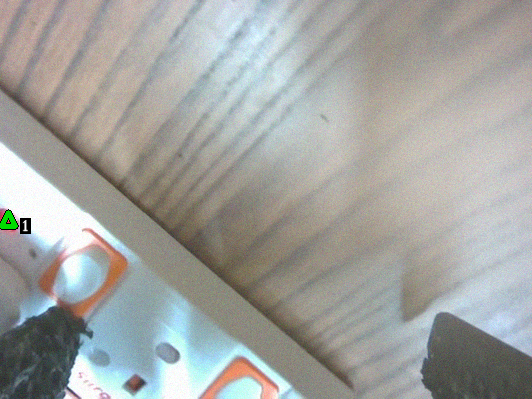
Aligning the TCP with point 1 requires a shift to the left.
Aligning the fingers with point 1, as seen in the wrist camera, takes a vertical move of 1.1 inches up.
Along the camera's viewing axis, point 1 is 3.6 inches out.
